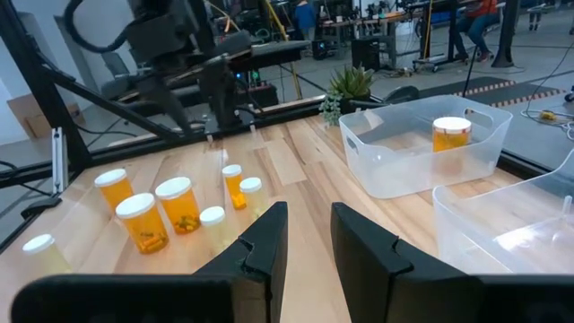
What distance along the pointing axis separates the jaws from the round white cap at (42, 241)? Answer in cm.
16.4 centimetres
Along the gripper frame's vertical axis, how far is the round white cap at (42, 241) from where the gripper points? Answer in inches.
Down: 5.3 inches
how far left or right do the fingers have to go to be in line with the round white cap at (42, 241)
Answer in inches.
Left: 10.8 inches
